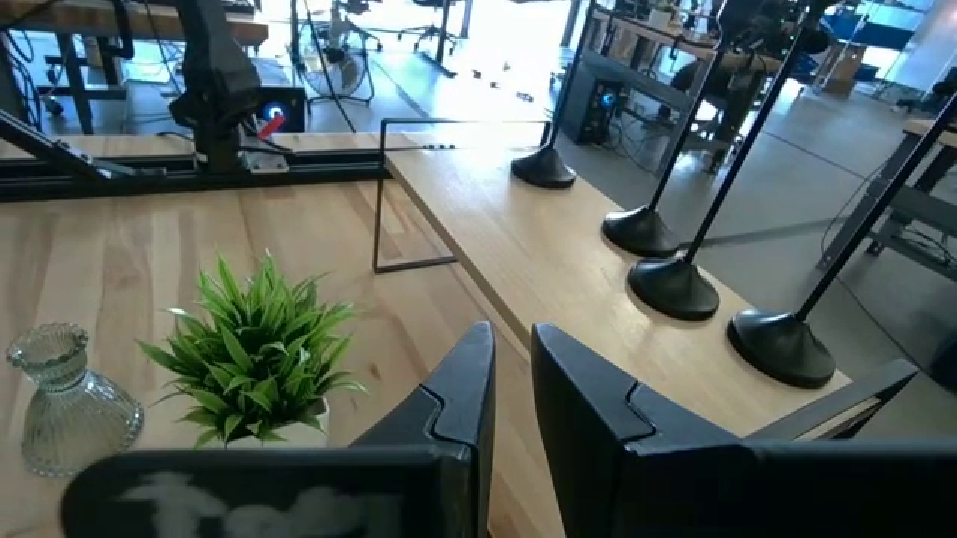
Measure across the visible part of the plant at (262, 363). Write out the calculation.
Real span ≈ 10.5 cm
Edge pixels: (202, 298), (321, 426)
Span in the image = √((321 - 202)² + (426 - 298)²) = 175 px
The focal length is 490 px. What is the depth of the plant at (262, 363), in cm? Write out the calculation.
Distance = focal length · real span / span in the image = 490 · 10.5 / 175 = 29.4 cm
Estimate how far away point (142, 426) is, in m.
0.36
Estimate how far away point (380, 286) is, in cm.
55.2
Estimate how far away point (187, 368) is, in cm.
27.5
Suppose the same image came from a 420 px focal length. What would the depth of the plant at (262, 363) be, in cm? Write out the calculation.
Distance = focal length · real span / span in the image = 420 · 10.5 / 175 = 25.2 cm
